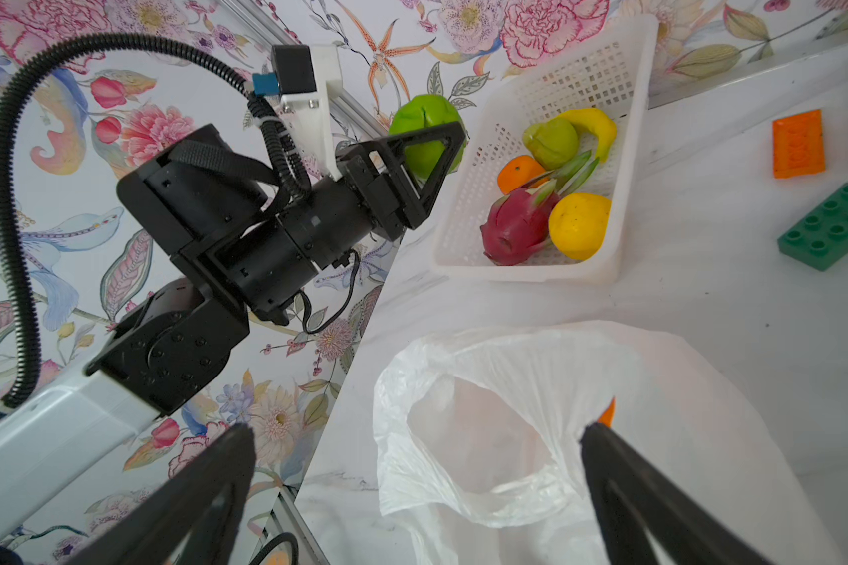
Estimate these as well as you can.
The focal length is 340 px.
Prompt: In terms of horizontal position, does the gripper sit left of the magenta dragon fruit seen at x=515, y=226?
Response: yes

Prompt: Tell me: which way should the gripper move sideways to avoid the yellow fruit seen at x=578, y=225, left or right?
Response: left

